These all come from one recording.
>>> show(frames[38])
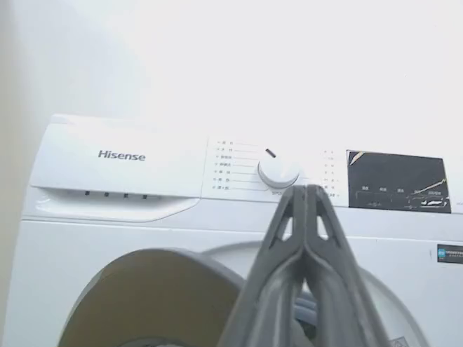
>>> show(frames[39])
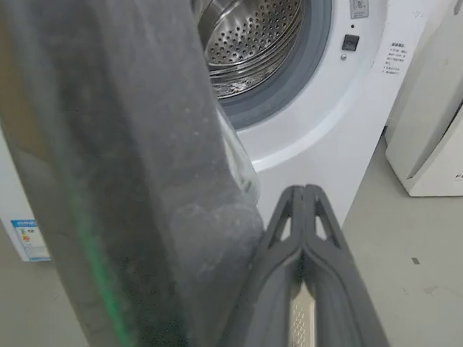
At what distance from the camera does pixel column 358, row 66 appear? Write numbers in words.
Nineteen inches
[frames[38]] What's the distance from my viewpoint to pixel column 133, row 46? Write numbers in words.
Thirty-nine inches
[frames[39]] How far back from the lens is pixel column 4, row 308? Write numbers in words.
Twenty-six inches
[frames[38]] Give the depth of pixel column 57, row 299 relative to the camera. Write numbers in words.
Seventeen inches
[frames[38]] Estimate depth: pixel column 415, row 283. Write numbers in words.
Seventeen inches
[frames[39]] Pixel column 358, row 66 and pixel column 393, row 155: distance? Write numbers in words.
Twenty-five inches
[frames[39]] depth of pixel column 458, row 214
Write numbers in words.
Thirty-five inches
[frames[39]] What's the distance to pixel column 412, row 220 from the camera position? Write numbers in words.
Thirty-four inches
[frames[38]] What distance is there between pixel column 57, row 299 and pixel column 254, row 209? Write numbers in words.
Ten inches
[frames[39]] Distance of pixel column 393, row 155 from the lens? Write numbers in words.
Forty inches
